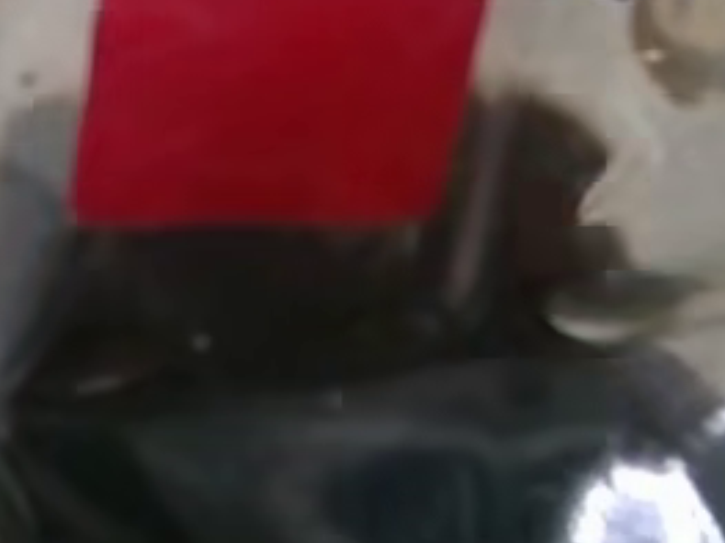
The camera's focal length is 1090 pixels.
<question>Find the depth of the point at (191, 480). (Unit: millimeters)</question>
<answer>~69mm</answer>
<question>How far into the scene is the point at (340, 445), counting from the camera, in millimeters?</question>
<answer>~75mm</answer>
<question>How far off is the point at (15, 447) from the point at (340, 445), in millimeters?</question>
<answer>~21mm</answer>
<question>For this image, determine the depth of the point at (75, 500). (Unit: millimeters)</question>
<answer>~67mm</answer>
